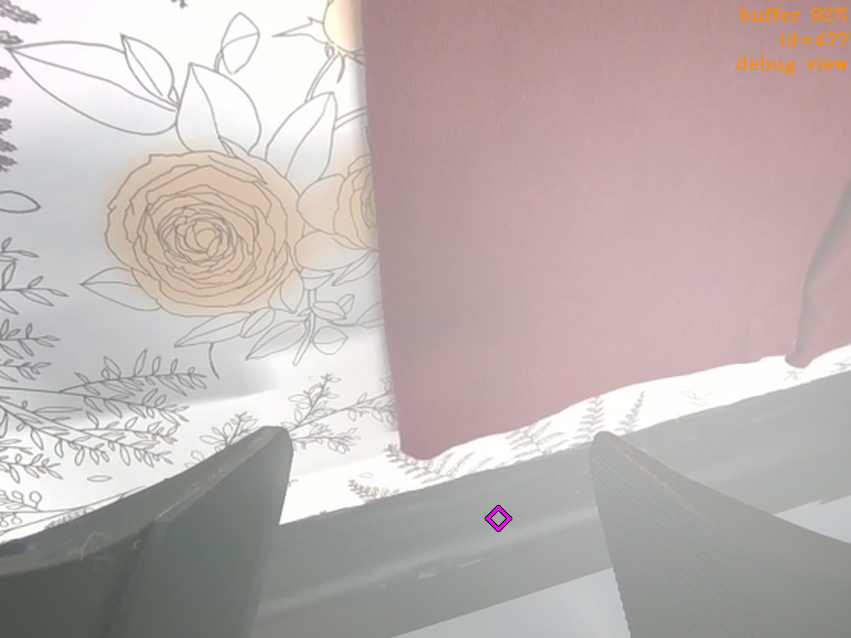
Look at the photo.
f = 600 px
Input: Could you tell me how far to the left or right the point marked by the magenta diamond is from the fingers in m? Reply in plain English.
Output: It comes to 0.026 m to the right.
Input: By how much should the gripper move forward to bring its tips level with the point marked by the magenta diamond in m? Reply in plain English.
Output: Around 0.032 m forward.
